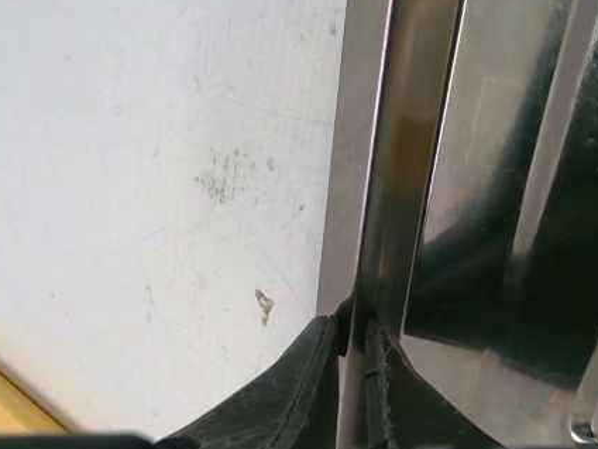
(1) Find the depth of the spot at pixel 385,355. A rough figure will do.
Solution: Close to 4 in.
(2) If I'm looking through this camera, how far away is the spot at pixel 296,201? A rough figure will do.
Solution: Looks like 6 in.
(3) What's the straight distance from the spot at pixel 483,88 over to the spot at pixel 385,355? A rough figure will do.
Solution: It comes to 2 in.
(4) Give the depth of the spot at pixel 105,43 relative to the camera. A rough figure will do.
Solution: The spot at pixel 105,43 sits about 7 in away.
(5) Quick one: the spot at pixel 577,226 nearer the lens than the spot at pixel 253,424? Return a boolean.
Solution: False
